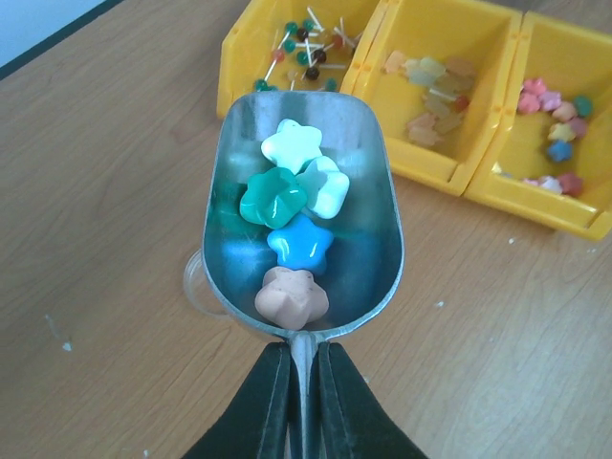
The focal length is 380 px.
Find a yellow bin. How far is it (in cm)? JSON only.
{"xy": [472, 31], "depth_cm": 36.9}
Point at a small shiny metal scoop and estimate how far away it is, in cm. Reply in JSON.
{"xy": [360, 281], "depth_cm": 12.0}
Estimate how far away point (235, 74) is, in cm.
34.8
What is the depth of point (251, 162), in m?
0.144
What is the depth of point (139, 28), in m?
0.437
